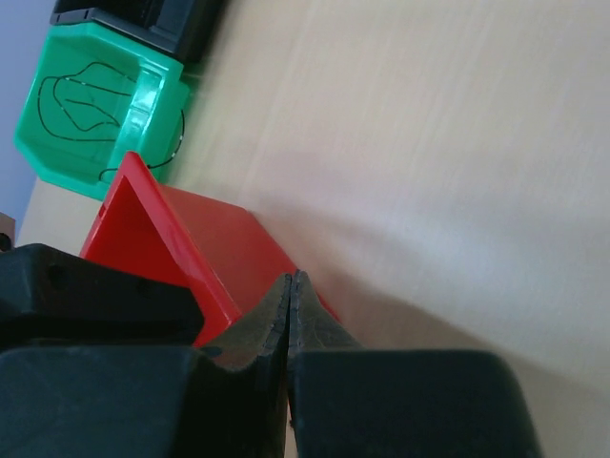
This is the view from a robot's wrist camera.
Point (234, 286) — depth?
5.7 in

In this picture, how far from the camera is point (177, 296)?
5.8 in

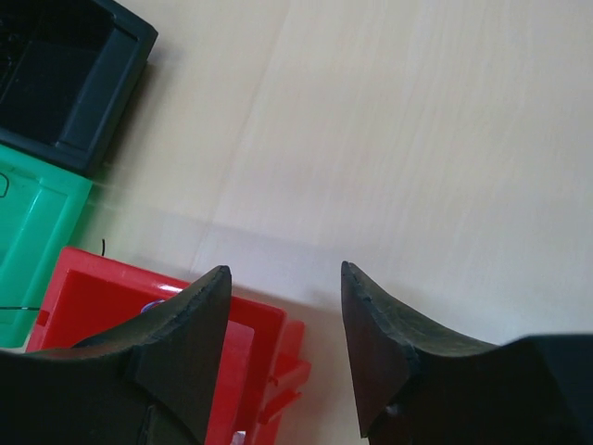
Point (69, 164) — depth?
9.2 in

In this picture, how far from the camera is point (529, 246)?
7.4 in

